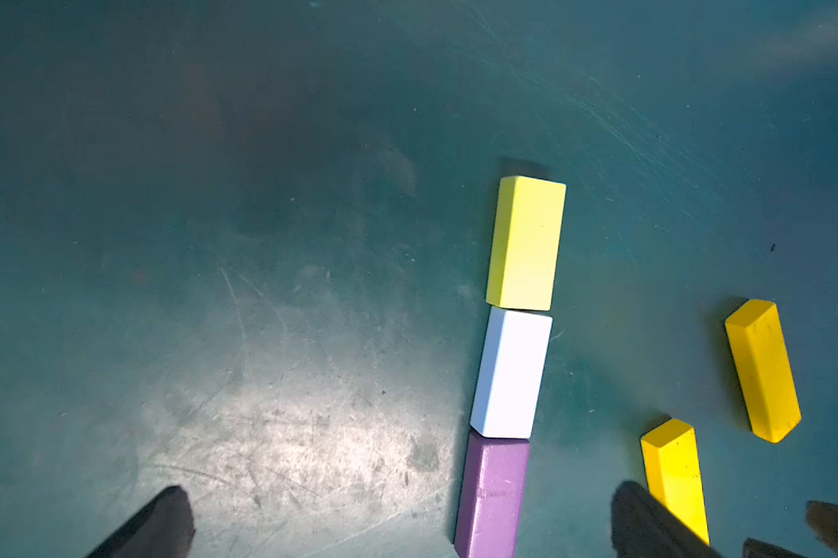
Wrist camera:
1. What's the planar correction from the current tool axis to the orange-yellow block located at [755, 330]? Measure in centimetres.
22.1 cm right, 7.9 cm down
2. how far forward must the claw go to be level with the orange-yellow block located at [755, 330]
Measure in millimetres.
149 mm
